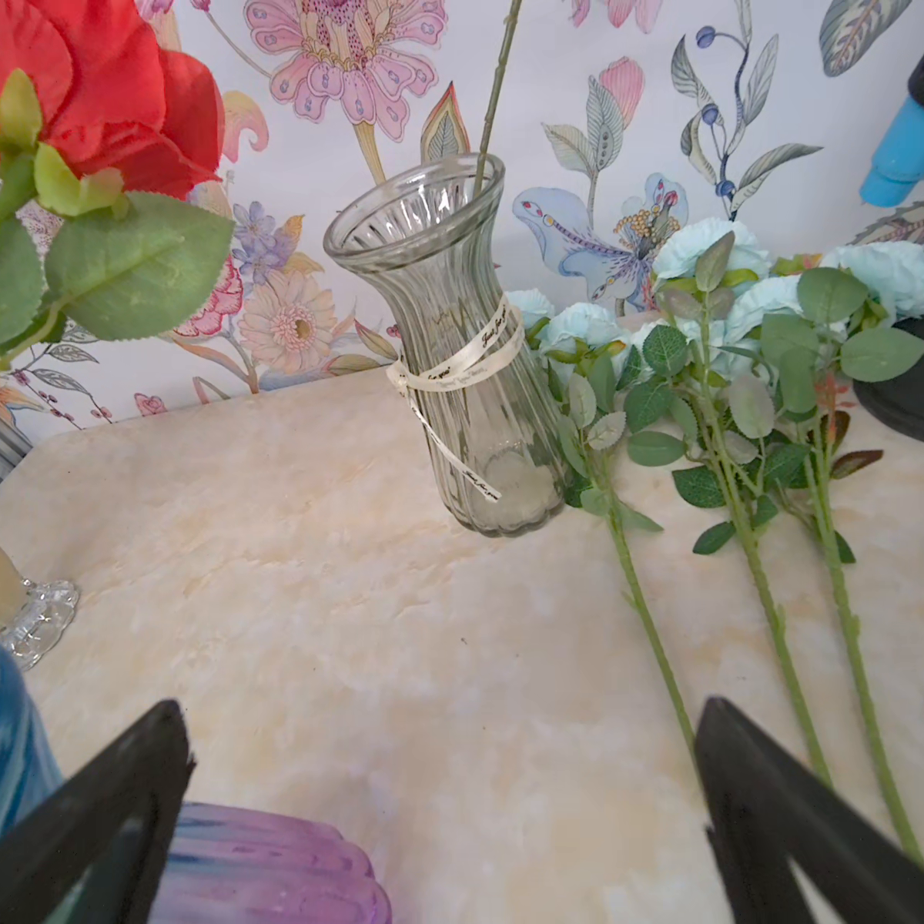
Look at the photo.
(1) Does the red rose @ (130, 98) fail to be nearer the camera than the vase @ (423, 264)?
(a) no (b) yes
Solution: (a)
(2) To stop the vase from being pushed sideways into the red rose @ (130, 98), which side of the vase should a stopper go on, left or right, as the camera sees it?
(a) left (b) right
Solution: (a)
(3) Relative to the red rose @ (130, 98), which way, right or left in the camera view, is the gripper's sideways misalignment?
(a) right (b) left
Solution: (a)
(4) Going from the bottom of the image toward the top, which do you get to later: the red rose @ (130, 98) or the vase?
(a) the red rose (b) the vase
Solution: (a)
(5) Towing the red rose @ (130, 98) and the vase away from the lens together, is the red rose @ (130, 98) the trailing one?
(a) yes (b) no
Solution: (a)
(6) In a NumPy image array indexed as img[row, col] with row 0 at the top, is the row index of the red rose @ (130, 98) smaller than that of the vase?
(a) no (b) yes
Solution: (b)
